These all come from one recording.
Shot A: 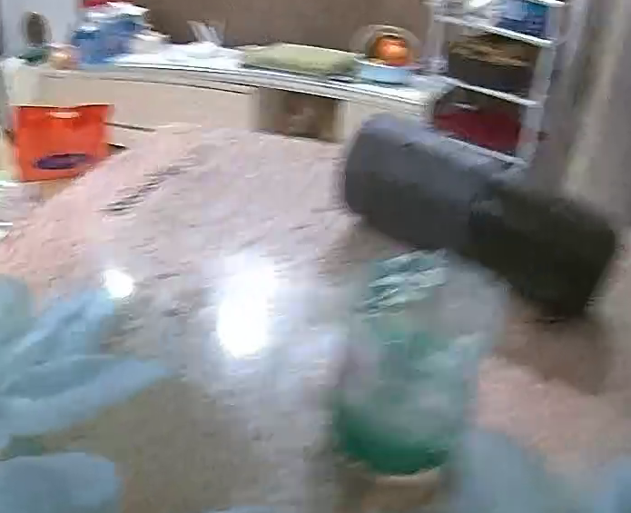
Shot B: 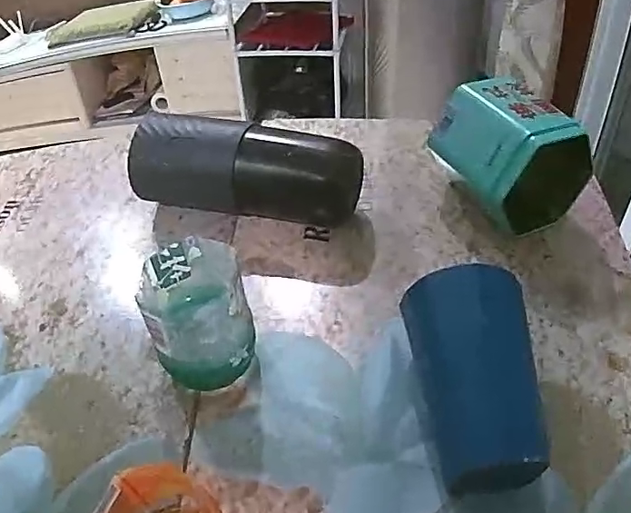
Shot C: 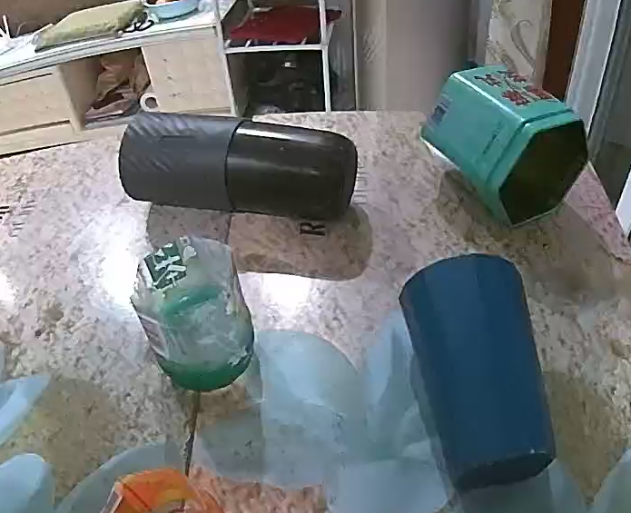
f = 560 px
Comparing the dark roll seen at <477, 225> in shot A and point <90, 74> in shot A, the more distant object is point <90, 74> in shot A.
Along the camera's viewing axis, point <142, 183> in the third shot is 0.430 m out.
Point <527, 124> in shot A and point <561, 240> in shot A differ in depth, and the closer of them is point <561, 240> in shot A.
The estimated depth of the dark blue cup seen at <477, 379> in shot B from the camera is 0.276 m.
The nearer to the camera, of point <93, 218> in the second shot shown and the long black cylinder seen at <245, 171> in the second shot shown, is the long black cylinder seen at <245, 171> in the second shot shown.
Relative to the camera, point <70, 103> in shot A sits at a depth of 2.304 m.
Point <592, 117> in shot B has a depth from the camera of 1.480 m.
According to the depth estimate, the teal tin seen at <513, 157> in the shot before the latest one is 0.379 m from the camera.
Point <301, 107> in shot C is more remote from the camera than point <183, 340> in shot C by 1.539 m.
